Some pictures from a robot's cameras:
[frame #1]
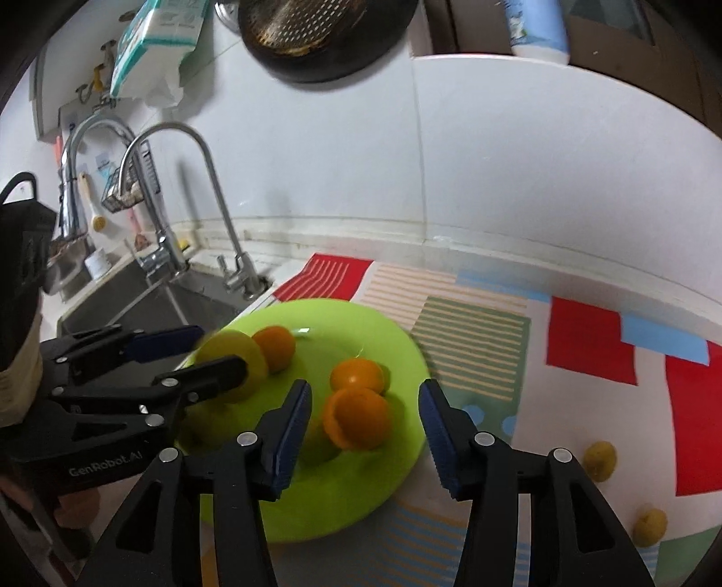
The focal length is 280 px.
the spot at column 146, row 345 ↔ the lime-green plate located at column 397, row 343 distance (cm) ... 18.5
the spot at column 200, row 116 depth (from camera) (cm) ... 33.3
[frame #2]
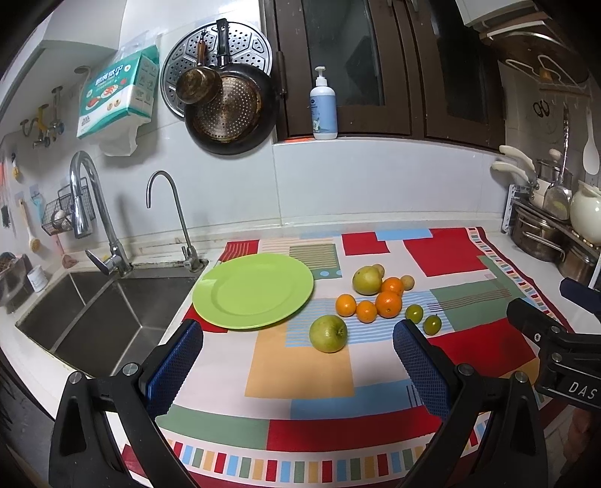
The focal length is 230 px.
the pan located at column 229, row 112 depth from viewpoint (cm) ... 41.6
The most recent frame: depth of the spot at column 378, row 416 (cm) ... 19.4
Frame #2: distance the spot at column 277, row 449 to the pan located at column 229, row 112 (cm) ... 57.7
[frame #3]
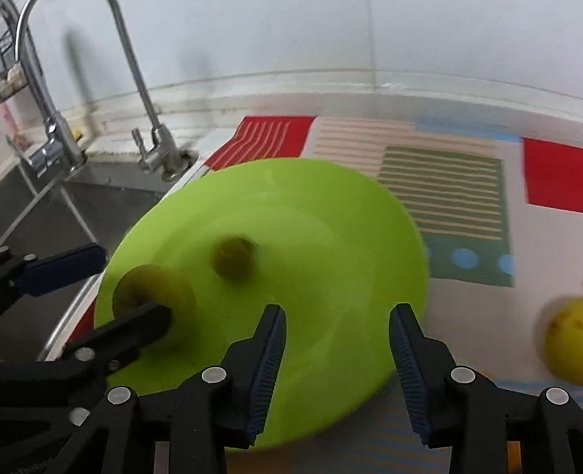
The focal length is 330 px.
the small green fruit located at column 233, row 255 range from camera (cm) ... 21.4
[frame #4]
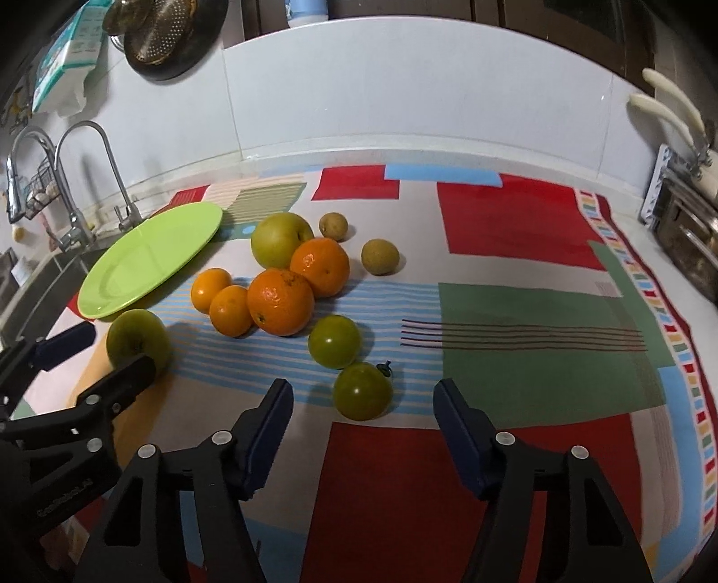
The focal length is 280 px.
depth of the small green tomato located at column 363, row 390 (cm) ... 12.0
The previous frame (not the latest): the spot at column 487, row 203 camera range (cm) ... 21.6
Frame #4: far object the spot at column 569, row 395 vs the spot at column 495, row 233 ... spot at column 495, row 233
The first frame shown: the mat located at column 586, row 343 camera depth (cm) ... 19.6
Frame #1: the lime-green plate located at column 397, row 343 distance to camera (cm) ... 21.9
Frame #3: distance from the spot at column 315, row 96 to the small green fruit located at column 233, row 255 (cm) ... 20.2
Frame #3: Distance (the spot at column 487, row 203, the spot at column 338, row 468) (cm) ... 20.7
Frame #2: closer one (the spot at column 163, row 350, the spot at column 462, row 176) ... spot at column 163, row 350
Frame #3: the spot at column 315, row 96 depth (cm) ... 32.2
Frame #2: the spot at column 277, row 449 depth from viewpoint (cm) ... 17.2
